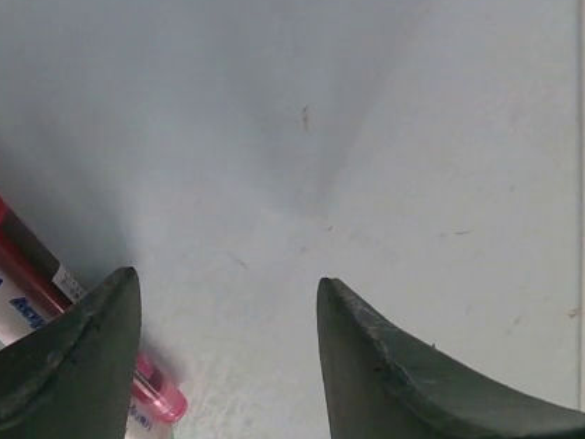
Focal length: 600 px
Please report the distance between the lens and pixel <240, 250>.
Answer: It's roughly 6.2 in from the lens.
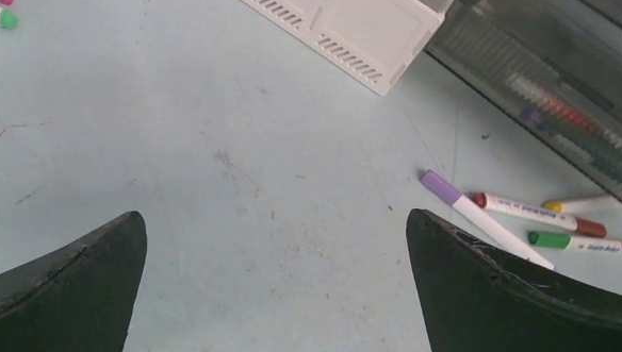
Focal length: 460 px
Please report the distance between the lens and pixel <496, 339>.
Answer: It's roughly 3.7 in from the lens.
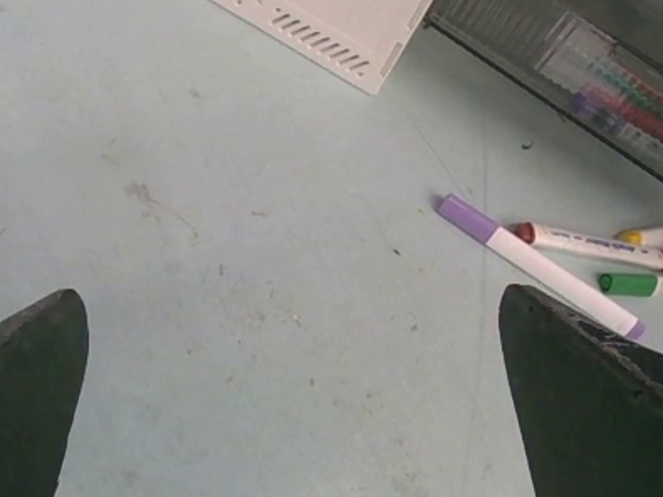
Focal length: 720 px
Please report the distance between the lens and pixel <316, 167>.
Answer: It's roughly 14.6 in from the lens.
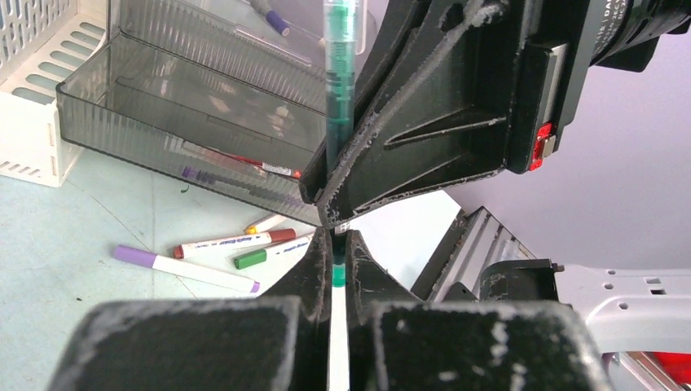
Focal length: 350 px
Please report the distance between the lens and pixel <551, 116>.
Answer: It's roughly 5.2 in from the lens.
